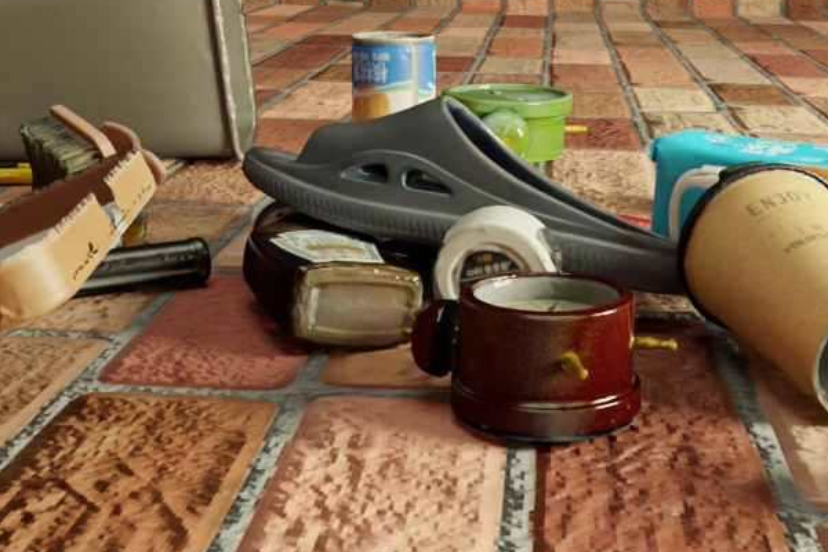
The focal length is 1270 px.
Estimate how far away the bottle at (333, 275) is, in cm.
69.7
